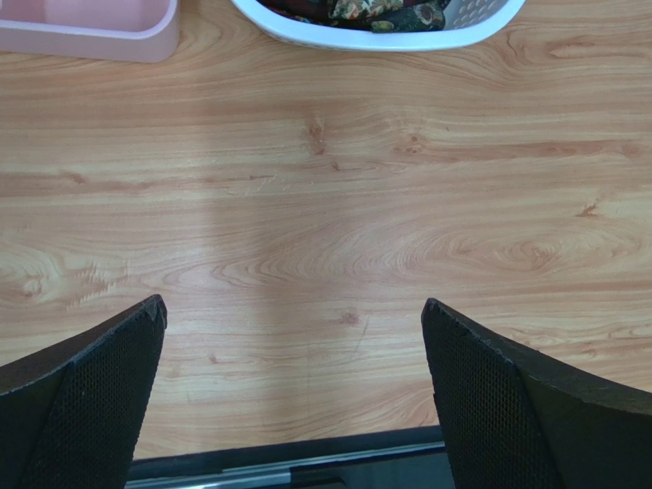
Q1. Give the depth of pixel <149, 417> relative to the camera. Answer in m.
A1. 0.390 meters

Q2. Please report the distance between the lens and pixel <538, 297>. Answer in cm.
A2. 45.5 centimeters

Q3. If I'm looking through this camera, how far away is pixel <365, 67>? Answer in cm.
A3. 40.3 centimeters

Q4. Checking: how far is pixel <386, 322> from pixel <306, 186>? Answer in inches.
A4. 5.9 inches

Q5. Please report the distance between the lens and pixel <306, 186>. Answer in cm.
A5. 40.1 centimeters

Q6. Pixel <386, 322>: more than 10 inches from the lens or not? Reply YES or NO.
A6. YES

